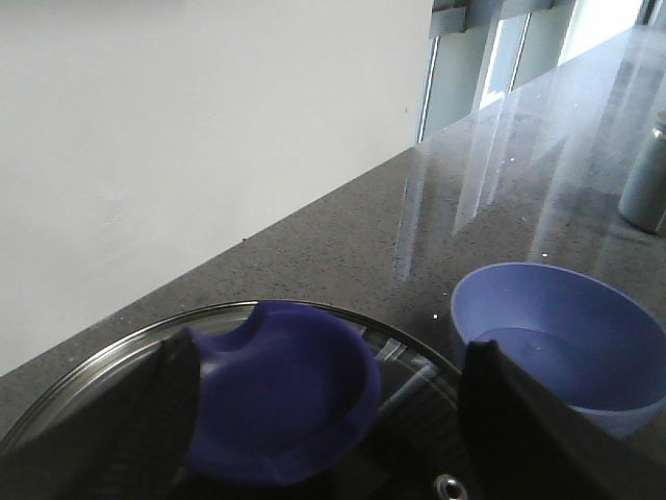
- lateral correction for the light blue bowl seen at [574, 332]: right
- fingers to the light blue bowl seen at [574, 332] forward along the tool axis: 258 mm
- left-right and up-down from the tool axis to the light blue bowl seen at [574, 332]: right by 197 mm, down by 150 mm
